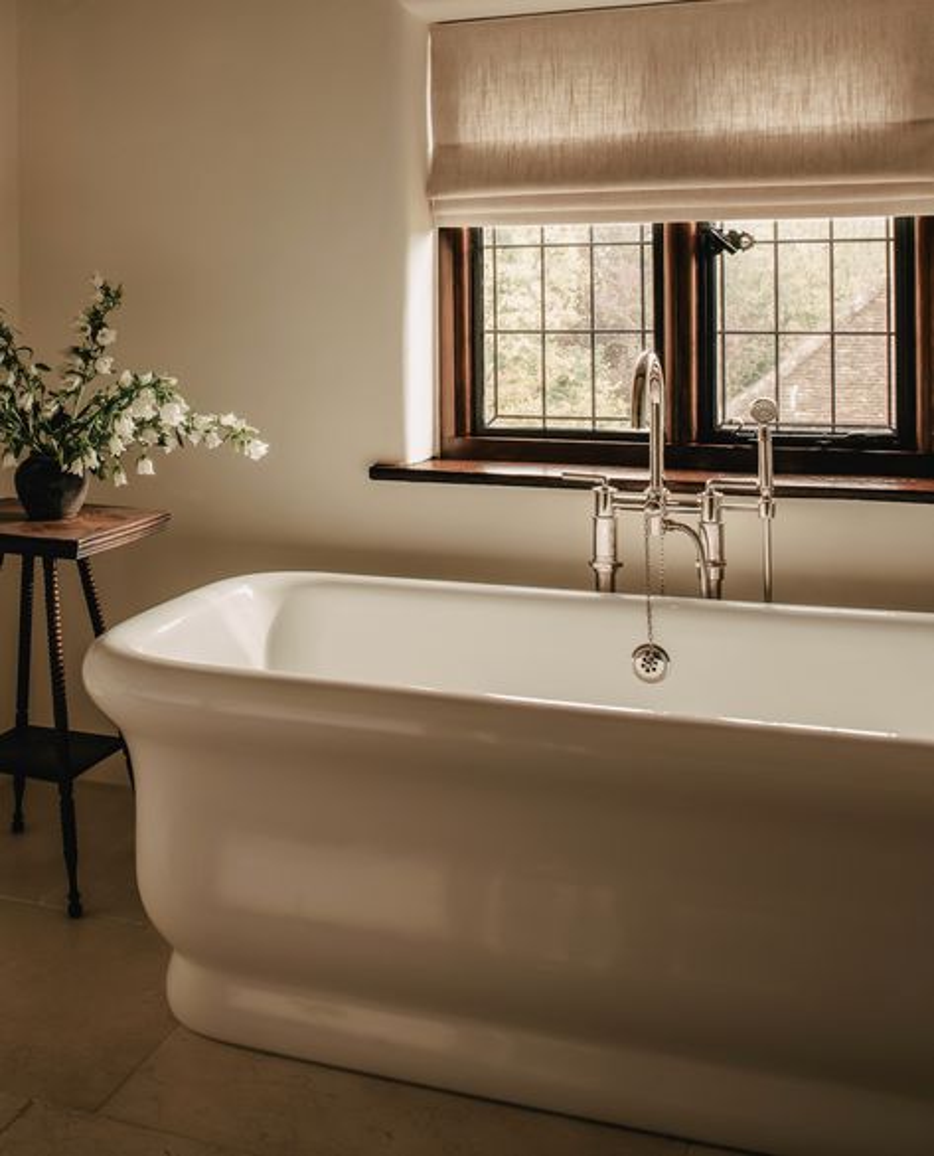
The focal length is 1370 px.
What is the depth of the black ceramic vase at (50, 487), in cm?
293.2
